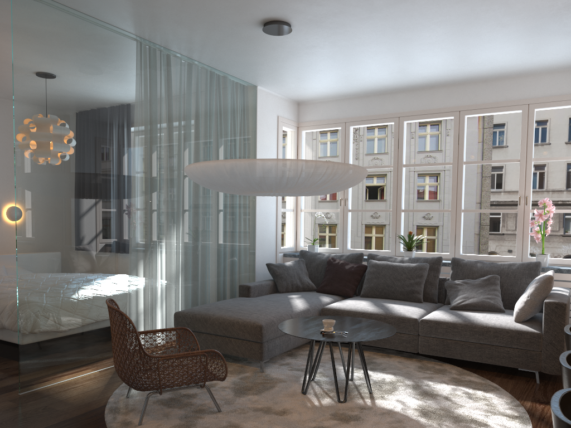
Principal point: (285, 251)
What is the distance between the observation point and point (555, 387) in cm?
375

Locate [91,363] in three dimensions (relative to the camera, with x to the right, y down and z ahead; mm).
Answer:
(-1551, 895, 3936)

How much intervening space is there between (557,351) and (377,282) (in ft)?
6.06

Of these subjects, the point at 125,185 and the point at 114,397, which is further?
the point at 125,185

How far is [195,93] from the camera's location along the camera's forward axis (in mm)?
4832

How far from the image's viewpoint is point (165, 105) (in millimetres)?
4501

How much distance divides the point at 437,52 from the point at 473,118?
5770 centimetres

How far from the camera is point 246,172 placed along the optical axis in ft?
11.0

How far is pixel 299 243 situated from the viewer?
6.60 meters

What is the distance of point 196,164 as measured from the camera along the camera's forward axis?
3539 mm

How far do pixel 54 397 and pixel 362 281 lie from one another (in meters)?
3.33

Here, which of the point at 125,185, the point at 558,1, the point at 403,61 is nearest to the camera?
the point at 558,1

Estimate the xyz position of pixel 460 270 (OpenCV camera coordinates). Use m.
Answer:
(1.74, 0.19, 4.92)

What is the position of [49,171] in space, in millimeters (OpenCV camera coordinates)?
(-1702, -576, 3562)

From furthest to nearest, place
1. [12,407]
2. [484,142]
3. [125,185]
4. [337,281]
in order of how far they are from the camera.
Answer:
[484,142] → [337,281] → [125,185] → [12,407]

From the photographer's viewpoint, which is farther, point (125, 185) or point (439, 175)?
point (439, 175)

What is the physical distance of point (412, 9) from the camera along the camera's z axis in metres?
3.60

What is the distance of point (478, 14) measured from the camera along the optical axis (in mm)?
3665

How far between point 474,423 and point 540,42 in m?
3.25

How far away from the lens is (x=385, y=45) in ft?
14.2

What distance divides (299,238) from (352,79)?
2159mm

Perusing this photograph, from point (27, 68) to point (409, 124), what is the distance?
62.2 meters

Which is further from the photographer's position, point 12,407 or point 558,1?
point 558,1
